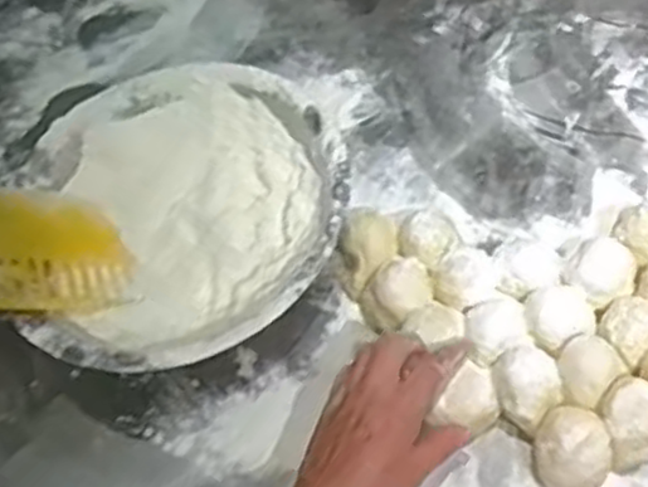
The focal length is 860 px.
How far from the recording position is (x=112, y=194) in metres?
0.837

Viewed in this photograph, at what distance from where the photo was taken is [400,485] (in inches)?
23.83

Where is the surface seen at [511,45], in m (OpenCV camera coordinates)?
(0.194, -0.205, 0.867)

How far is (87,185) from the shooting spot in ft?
2.725

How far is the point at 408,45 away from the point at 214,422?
0.417 metres

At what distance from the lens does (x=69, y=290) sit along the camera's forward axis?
76.7 centimetres

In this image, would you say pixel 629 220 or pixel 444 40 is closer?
pixel 629 220

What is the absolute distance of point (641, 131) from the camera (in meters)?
0.787

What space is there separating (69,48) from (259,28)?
0.215m

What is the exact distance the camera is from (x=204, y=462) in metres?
0.728

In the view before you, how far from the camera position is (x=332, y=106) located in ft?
2.848

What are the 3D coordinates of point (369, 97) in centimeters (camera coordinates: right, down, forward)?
(4.5, -14.8, 86.9)

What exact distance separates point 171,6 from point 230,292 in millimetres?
393

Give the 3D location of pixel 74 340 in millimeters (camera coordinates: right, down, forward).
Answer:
(-181, 68, 708)

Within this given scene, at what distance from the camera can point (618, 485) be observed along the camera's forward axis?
649mm

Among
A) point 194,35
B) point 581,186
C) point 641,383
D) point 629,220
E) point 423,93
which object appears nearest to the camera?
point 641,383

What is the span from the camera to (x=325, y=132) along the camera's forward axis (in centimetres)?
75.0

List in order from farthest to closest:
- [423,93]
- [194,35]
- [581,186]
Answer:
1. [194,35]
2. [423,93]
3. [581,186]

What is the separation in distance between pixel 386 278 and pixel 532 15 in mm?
360

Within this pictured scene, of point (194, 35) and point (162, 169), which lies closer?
point (162, 169)

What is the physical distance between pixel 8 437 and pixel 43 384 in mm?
45

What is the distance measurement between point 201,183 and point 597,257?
0.379 meters
